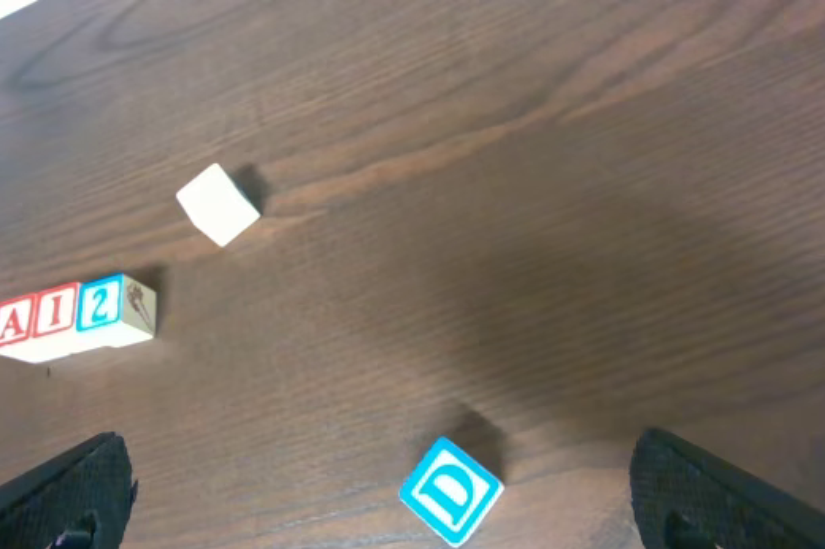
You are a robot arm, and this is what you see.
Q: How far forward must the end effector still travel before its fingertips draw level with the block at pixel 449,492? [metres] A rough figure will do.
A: About 0.08 m, forward only.
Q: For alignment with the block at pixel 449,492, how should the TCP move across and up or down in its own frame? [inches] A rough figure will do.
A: Move the gripper 1 in to the right and 3 in down.
